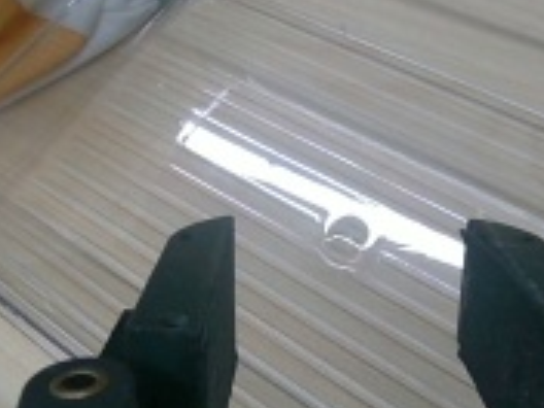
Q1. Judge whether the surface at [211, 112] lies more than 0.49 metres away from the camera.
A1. No

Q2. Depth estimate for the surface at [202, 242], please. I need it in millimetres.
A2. I'd estimate 96 millimetres.

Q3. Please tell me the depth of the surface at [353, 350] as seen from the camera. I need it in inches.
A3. Estimated at 7.9 inches.

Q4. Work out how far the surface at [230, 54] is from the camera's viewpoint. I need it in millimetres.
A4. 273 millimetres.

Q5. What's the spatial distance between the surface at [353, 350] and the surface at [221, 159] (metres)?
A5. Somewhere around 0.088 metres.

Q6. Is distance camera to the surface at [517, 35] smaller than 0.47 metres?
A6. Yes

